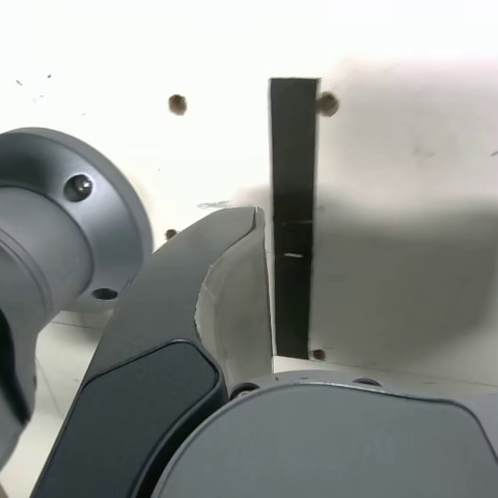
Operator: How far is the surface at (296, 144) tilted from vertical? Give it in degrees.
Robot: About 90 deg
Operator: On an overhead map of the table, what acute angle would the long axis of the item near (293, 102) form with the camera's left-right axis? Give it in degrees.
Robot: About 87 deg
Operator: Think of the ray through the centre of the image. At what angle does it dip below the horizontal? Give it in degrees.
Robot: About 57 deg
